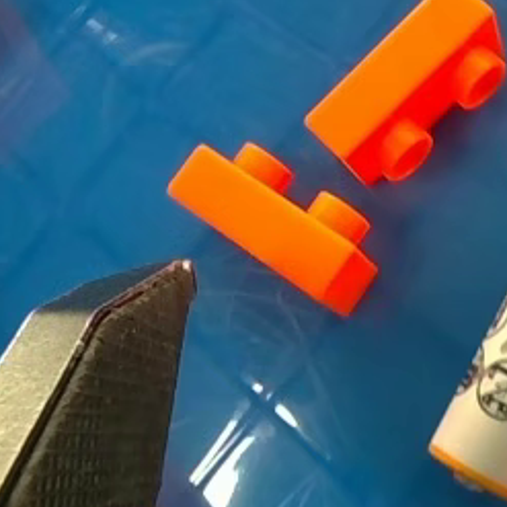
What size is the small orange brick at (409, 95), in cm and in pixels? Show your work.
Real size ≈ 3.3 cm
Opposite edges: (343, 162), (494, 11)
Size in the image = √((494 − 343)² + (162 − 11)²) = 214 px
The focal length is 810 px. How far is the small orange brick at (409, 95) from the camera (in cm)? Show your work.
Depth = focal length × real size / size in the image = 810 × 3.3 / 214 = 12.5 cm
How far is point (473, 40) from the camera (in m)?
0.125
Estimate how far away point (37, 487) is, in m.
0.063
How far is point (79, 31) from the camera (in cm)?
16.3
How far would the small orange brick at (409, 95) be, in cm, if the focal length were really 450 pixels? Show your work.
Depth = focal length × real size / size in the image = 450 × 3.3 / 214 = 6.9 cm
